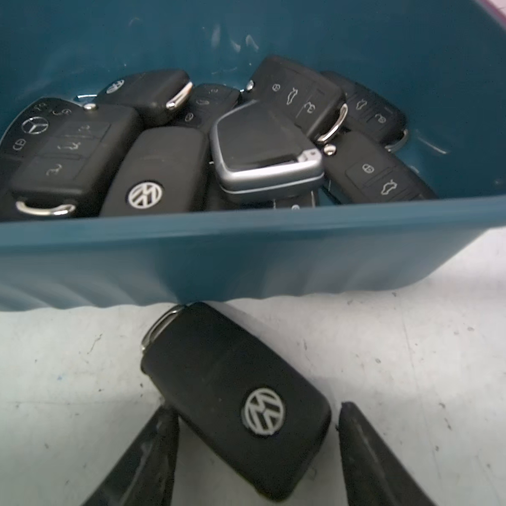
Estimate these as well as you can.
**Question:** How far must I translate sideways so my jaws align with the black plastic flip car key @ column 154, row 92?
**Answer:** 4.4 cm left

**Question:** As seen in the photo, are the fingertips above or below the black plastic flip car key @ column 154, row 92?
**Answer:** below

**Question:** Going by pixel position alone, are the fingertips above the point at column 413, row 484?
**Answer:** yes

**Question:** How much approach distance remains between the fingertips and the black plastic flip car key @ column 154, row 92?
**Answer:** 9.0 cm

